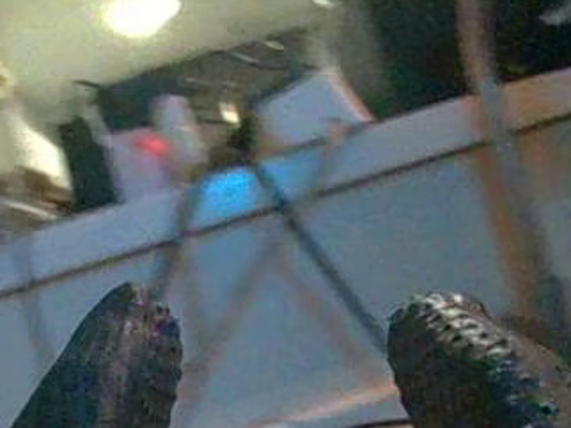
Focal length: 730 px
Give me the direct distance from point 179,132 to point 414,119. [millimetres] 175 millimetres
Tell me how far into the scene point 305,158 sits, measured from the camera. [millimetres] 525 millimetres
Given point 94,398 and point 275,114, return the one farther from the camera. point 275,114
What distance is point 179,132 from the camera at in millimetres? 548 millimetres
I want to know how far point 483,354 is from the camera. [millimetres] 81 millimetres
